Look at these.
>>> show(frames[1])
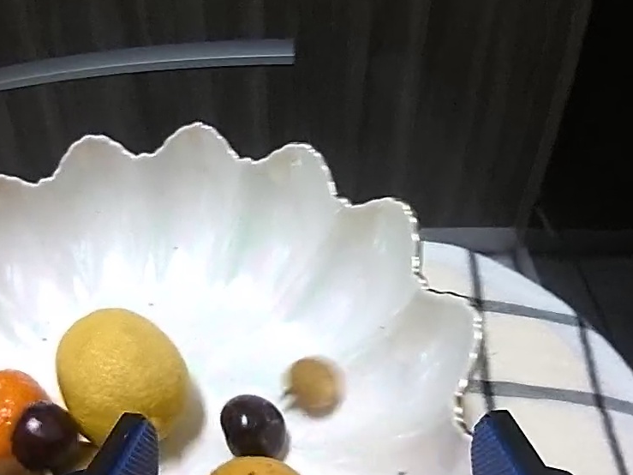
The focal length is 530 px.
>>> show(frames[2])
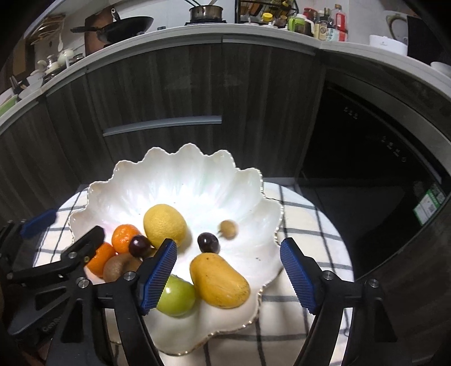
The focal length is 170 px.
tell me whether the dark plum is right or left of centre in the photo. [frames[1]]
Left
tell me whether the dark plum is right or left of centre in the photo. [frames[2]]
Left
